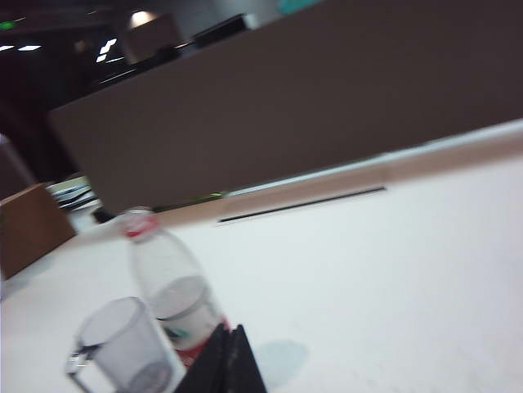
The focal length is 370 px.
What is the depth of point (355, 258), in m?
0.553
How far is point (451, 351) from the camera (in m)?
0.370
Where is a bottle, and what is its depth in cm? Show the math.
Position in the image: (167, 278)
Opposite edges: (143, 296), (200, 268)
Size in the image = sqrt((200 - 143)^2 + (296 - 268)^2) = 64 px
Real size: about 5.9 cm
Depth = focal length * real size / size in the image = 370 * 5.9 / 64 = 34.1 cm
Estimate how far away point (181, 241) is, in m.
0.822
